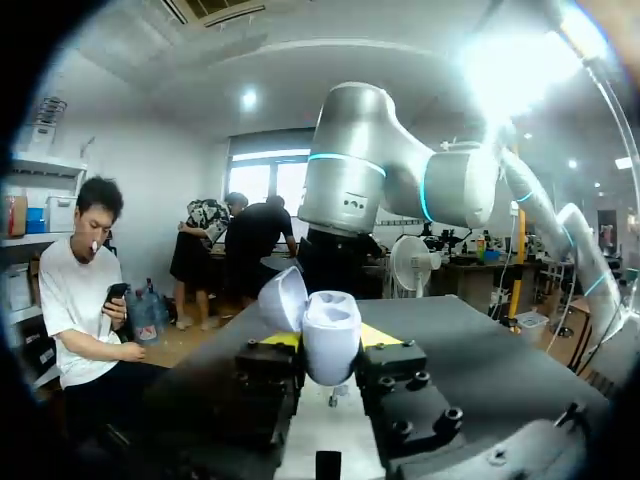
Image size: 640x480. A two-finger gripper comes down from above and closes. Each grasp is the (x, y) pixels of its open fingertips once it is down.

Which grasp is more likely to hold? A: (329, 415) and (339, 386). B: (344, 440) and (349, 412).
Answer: A

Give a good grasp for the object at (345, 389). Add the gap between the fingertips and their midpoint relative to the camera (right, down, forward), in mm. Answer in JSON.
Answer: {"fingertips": [[315, 393], [362, 407]], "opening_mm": 64, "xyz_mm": [11, 191, 206]}

